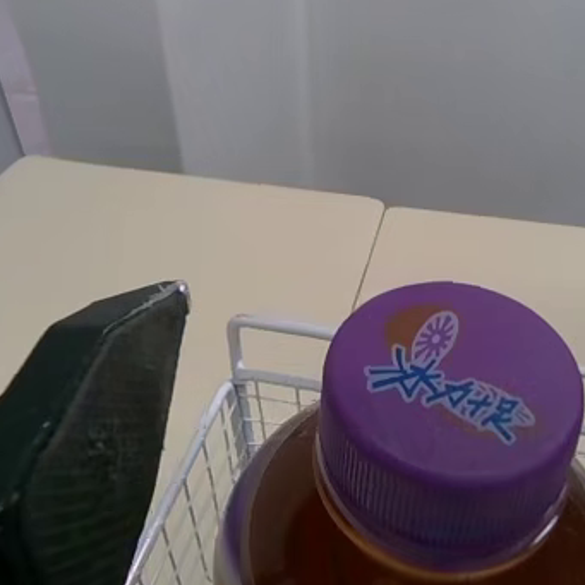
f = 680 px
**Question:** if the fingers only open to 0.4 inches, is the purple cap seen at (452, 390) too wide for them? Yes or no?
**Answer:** yes

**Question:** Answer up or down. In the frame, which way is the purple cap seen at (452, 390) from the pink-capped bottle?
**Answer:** up

